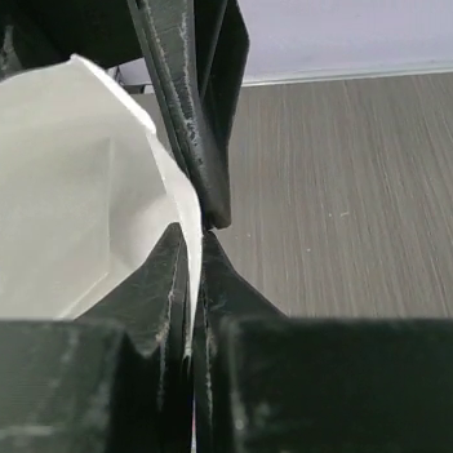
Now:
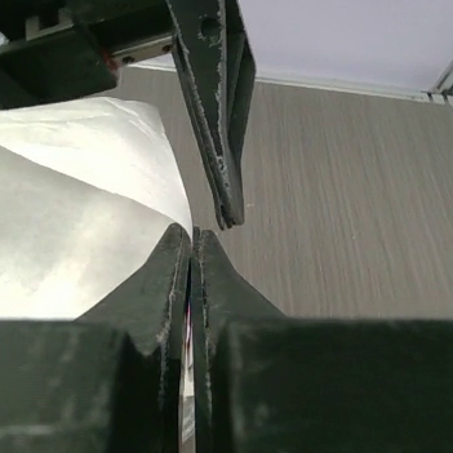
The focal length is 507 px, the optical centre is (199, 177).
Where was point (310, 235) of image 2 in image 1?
[419, 239]
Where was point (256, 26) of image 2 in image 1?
[329, 21]
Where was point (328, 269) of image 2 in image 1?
[446, 275]
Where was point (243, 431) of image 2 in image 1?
on the gripper
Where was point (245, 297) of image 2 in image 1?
on the gripper
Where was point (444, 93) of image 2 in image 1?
out of view
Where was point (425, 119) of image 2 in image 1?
out of view
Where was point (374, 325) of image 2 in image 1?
on the gripper
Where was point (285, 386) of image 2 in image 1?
on the gripper
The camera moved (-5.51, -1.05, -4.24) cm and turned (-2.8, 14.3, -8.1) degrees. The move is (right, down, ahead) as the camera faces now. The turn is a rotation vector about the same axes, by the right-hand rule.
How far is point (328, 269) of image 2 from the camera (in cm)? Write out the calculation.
Match in image 1: (446, 275)
Lens distortion: small
Corrected for the turn = (446, 275) rotated by (2.8, -14.3, 8.1) degrees = (290, 265)
Disparity in x = 290 - 328 = -38 px
Pixels from centre = 290 - 199 = 91 px
Depth = (focal length * move right - pixels from centre * move ahead) / disparity = (507 * (-5.51) - 91 * (-4.24)) / (-38) = (-2793.57 - (-385.84)) / (-38) = -2407.73 / (-38) = 63.4 cm
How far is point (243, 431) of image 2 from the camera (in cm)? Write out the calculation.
Match in image 1: it moves with the camera, so can't triangulate
Depth by eye ~ 3.2 cm
